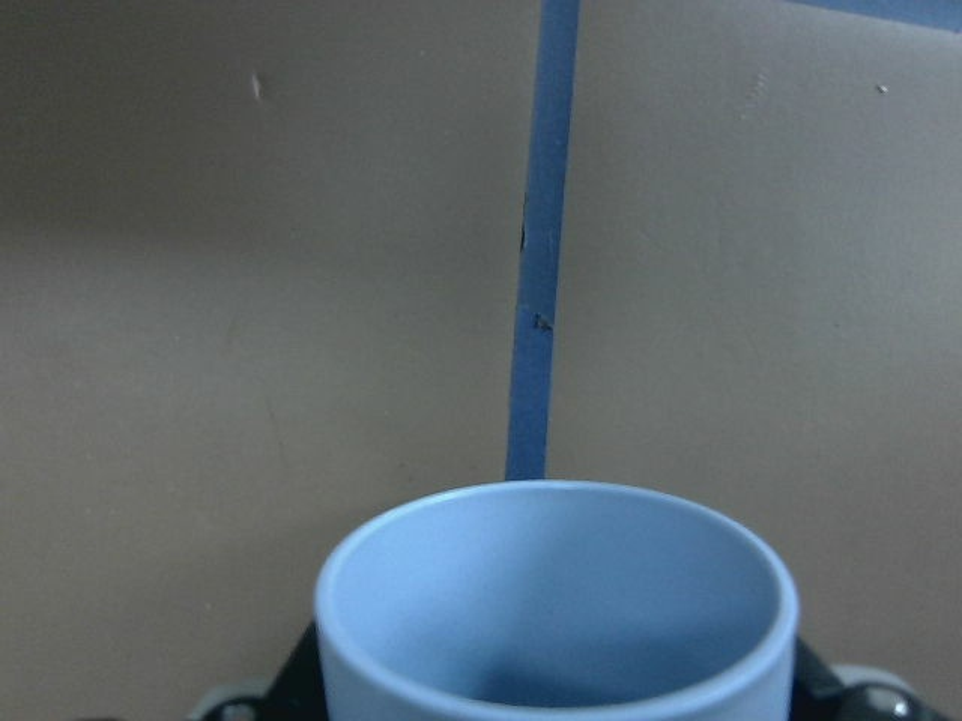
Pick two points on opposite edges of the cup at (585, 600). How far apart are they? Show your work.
Real size ~ 9.1 cm
Opposite edges: (316, 600), (797, 600)
Apparent size = 797 - 316 = 481 px
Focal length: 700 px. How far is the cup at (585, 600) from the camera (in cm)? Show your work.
Distance from the camera = focal length * real size / apparent size = 700 * 9.1 / 481 = 13.2 cm
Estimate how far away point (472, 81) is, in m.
0.179
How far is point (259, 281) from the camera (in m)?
0.169
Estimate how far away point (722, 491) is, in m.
0.182
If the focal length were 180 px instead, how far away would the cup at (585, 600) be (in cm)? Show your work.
Distance from the camera = focal length * real size / apparent size = 180 * 9.1 / 481 = 3.4 cm
